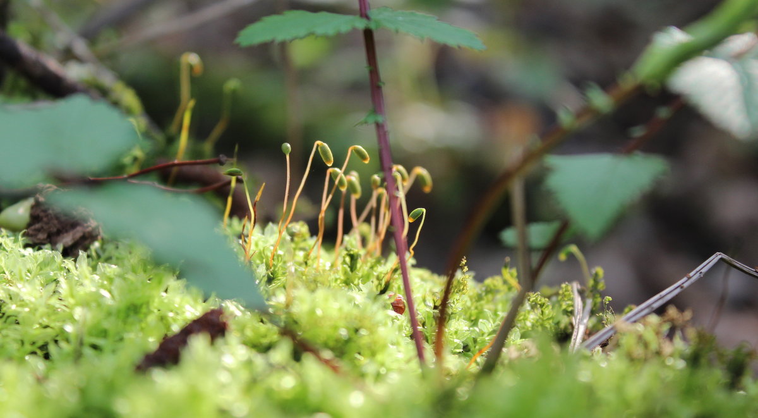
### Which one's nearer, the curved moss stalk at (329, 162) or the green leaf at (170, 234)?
The green leaf

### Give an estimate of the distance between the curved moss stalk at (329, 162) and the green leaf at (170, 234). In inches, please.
2 in

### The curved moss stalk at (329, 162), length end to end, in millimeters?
27 mm

